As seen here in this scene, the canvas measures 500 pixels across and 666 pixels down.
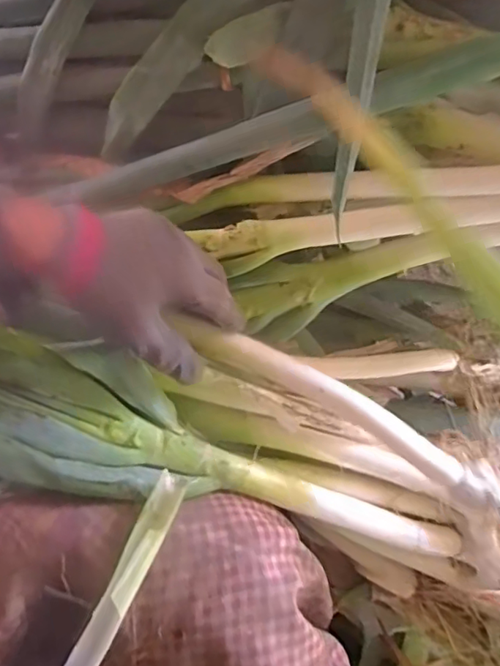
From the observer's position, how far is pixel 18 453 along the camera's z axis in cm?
34.6

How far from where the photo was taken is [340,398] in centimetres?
41.8

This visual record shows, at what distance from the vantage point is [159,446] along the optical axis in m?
0.398

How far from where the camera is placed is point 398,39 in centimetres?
35.7

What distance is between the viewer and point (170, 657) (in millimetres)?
380

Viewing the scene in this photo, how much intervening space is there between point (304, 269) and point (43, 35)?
27.6cm

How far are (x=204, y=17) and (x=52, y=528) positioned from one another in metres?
0.358

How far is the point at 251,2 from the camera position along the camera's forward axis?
0.339 metres

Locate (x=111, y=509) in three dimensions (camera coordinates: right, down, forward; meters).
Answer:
(-0.096, 0.112, 0.376)

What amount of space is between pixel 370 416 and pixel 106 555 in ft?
0.673

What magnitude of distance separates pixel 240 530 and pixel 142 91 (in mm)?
320

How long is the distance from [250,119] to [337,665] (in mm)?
409

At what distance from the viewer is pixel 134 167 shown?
398 millimetres

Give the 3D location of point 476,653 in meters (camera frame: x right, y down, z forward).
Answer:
(0.182, 0.255, 0.529)

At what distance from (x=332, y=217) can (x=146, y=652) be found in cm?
31.9

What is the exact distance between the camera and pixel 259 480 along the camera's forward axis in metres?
0.429

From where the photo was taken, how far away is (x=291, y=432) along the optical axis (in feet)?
1.484

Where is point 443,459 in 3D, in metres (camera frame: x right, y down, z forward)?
(0.133, 0.082, 0.422)
